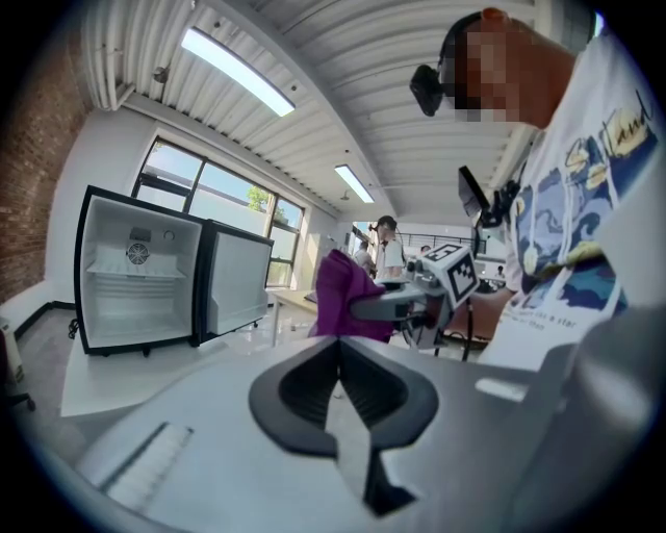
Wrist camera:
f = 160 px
lens-to-pixel 230,202 distance: 8ft
distance from pixel 221,341 to pixel 305,262: 10ft
range pixel 330,156 to pixel 244,206: 6ft
closer: pixel 221,341 or pixel 401,178: Pixel 221,341
pixel 244,206 depth value: 9ft
